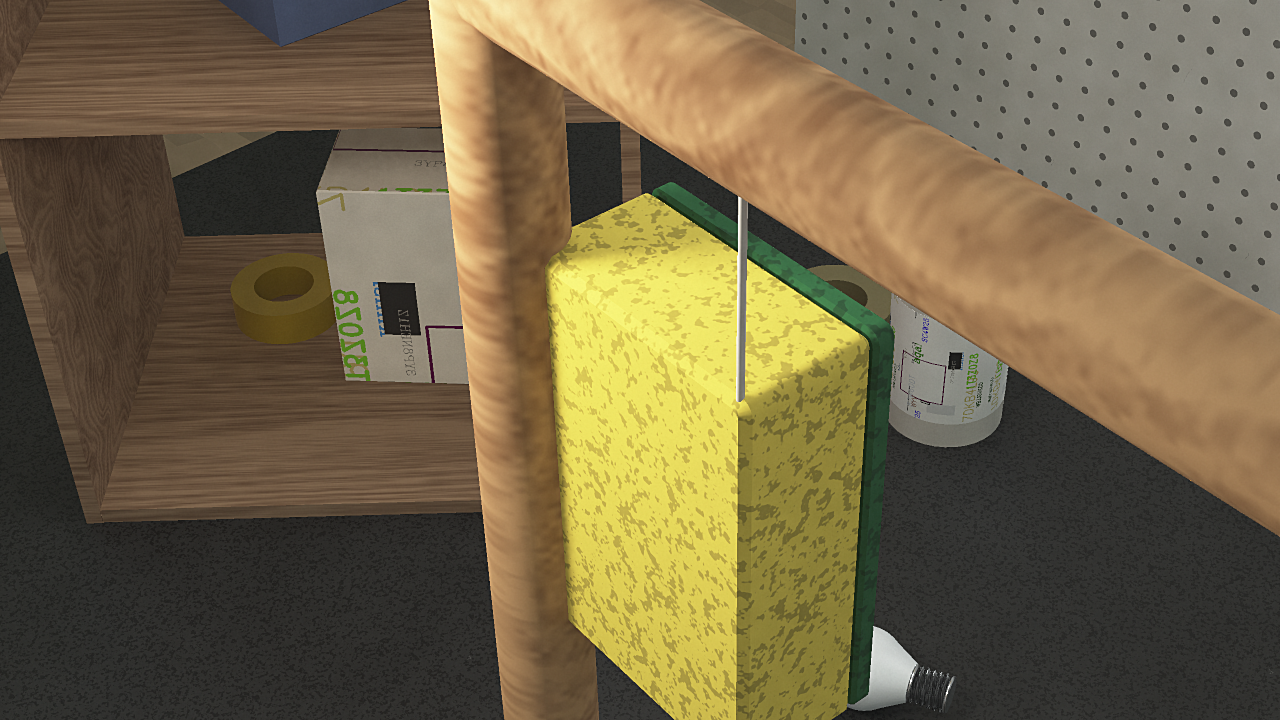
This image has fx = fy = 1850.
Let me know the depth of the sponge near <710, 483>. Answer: about 37.2 cm
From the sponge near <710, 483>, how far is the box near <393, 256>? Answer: about 55.5 cm
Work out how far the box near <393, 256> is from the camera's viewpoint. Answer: about 90.5 cm
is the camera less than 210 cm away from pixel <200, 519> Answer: yes
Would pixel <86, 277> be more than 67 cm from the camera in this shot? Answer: yes
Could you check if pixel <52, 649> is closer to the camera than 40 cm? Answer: no
